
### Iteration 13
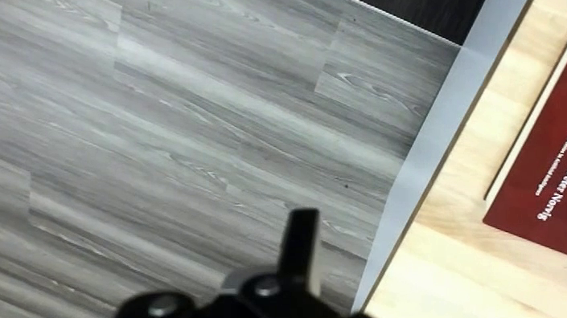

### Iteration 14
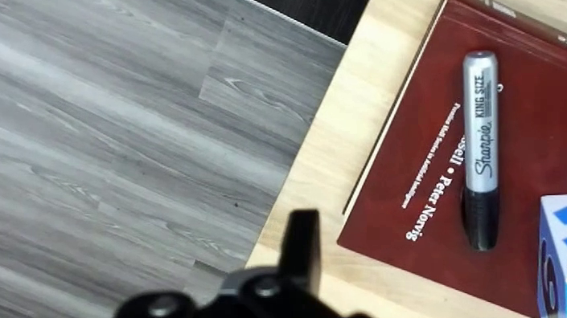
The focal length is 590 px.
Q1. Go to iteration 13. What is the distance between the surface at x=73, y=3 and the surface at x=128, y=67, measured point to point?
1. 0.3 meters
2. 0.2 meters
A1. 2. 0.2 meters

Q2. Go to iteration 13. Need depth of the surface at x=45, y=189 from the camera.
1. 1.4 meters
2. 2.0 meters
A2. 2. 2.0 meters

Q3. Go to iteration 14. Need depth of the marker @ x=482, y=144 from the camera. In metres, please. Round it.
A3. 0.4 meters

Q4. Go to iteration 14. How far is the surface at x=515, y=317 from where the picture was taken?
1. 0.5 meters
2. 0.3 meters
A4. 1. 0.5 meters

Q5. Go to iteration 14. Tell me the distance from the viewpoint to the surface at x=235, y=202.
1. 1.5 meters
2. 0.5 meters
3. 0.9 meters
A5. 1. 1.5 meters

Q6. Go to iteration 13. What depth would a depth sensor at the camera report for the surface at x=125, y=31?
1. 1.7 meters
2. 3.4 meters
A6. 1. 1.7 meters

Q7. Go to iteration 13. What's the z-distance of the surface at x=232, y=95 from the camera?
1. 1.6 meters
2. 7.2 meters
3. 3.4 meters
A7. 1. 1.6 meters

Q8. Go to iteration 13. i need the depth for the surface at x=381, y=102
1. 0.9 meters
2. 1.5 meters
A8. 2. 1.5 meters

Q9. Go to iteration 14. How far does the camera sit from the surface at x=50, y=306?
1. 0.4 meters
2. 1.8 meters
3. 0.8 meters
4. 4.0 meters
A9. 2. 1.8 meters

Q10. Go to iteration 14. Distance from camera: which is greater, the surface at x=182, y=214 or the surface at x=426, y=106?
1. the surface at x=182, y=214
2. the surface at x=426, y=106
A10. 1. the surface at x=182, y=214

